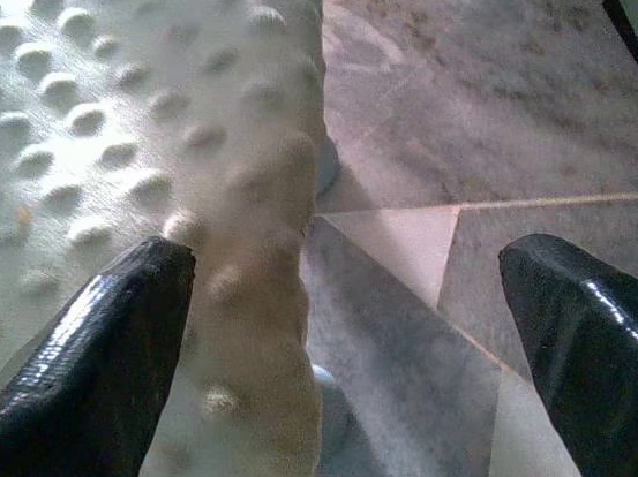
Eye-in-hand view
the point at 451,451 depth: 0.448 meters
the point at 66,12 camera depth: 0.154 meters
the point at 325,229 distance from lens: 0.559 meters
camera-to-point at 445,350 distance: 0.480 meters
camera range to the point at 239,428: 0.098 meters
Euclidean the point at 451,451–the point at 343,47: 0.528 meters
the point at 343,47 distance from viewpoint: 0.662 meters
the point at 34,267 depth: 0.115 meters
